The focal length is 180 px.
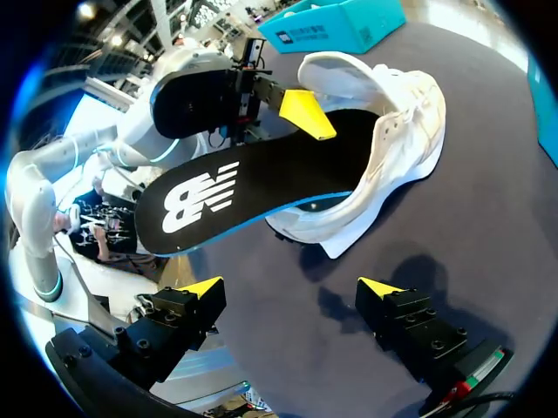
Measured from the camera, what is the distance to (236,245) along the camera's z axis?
1.020 feet

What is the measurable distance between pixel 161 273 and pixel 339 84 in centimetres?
320.4

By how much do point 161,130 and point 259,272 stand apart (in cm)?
23.1

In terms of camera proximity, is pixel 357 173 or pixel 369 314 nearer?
pixel 369 314

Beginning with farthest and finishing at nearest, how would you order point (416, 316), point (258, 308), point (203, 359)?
point (203, 359), point (258, 308), point (416, 316)

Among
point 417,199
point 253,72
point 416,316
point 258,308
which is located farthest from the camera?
point 258,308

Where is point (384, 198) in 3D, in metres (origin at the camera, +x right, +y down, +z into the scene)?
(0.099, -0.016, 0.177)

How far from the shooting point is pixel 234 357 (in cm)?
25.2

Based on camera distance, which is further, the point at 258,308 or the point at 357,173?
the point at 258,308

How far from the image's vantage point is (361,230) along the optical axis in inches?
7.69

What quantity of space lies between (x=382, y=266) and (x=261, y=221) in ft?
0.629

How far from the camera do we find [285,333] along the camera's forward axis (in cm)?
21.8

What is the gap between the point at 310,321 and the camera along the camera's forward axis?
0.674ft

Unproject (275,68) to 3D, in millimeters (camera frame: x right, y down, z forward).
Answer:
(-51, -461, 444)

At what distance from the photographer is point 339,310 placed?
192 mm

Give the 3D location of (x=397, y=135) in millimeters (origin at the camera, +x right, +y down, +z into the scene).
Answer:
(82, -61, 116)

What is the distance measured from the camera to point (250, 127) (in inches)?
6.42

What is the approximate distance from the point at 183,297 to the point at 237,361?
29.8 cm

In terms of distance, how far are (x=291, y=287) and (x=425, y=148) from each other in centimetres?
23.5

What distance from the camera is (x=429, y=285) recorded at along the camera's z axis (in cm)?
14.5

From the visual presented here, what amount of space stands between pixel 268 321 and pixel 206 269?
0.619ft

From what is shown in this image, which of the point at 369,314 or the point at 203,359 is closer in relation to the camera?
the point at 369,314

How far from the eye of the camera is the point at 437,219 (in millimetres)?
157
